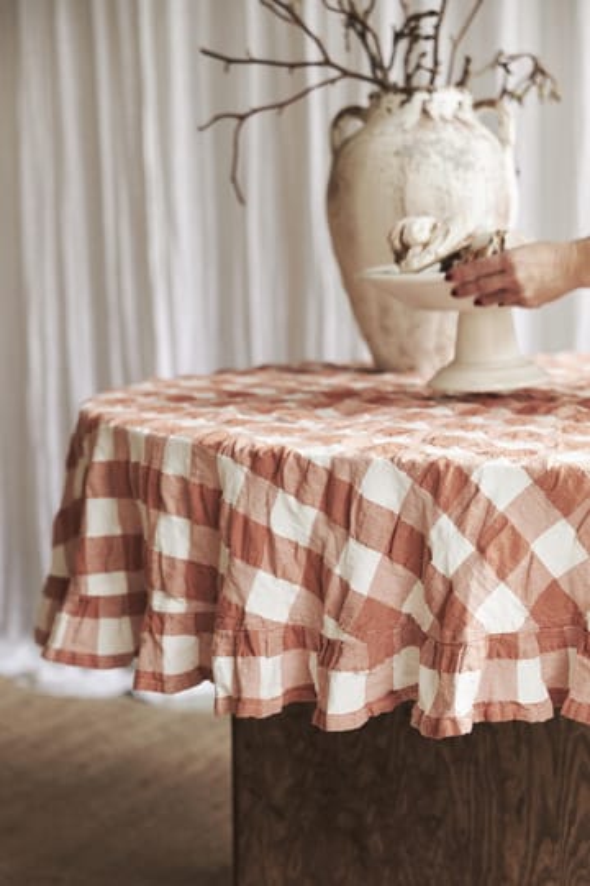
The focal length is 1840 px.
Of the spot at pixel (184, 458) and the spot at pixel (479, 173), the one in front from the camera's view is the spot at pixel (184, 458).
The segment joining the cream textured vase at (413, 182) and the spot at pixel (186, 73) has a length of 116 cm.
Of the pair the spot at pixel (186, 73) and the white cake stand at (474, 335), the one farther out is the spot at pixel (186, 73).
The segment joining the white cake stand at (474, 335) and the spot at pixel (479, 173) has a length of 36 cm.
Comparing the cream textured vase at (413, 182) with the spot at pixel (125, 305), the object at greater depth is the spot at pixel (125, 305).
Taking depth into account, the spot at pixel (125, 305) and the spot at pixel (184, 458) are 182 cm apart.
